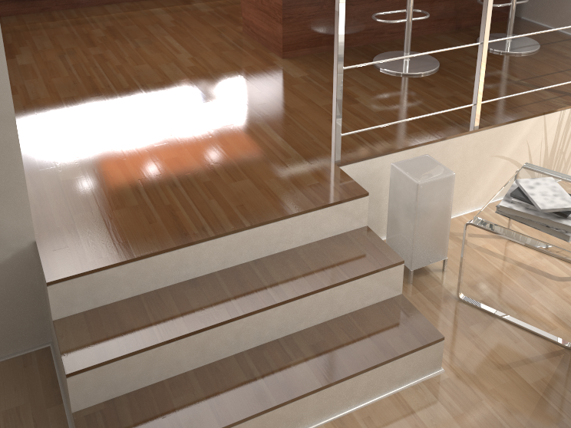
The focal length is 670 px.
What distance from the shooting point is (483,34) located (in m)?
2.89

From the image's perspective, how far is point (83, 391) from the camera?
216cm

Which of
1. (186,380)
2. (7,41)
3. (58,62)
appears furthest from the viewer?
(7,41)

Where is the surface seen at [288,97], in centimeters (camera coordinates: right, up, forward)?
(1, 60, 344)

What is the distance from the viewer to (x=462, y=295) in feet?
9.29

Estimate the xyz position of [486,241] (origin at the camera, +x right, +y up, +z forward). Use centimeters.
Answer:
(92, -12, 316)

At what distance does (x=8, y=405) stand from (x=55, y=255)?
0.52 metres

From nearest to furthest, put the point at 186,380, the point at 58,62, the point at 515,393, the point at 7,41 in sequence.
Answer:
1. the point at 186,380
2. the point at 515,393
3. the point at 58,62
4. the point at 7,41

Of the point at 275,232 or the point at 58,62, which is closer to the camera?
the point at 275,232

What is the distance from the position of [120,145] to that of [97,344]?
1.07 meters

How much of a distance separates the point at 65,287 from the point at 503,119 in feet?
6.95

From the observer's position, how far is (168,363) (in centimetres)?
226

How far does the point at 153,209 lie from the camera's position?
2.56 meters

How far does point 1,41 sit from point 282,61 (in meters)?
2.12

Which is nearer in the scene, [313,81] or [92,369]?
[92,369]

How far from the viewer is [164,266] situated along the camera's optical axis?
93.9 inches

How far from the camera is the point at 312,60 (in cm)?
392

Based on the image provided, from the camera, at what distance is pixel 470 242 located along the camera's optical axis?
3157 millimetres

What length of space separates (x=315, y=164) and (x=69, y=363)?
123 centimetres

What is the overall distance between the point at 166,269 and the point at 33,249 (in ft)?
1.55

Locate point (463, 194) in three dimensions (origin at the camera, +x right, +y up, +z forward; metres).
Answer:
(0.86, 0.10, 3.29)

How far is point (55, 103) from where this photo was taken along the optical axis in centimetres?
338

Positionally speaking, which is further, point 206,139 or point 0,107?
point 206,139
